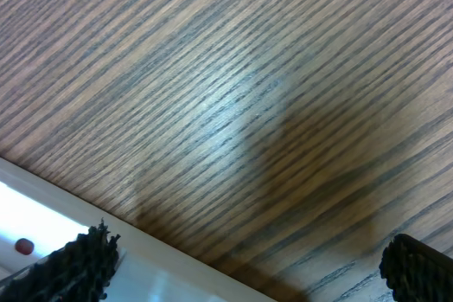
The distance from the fingertips to the socket near 42,237 is 7.6 cm.
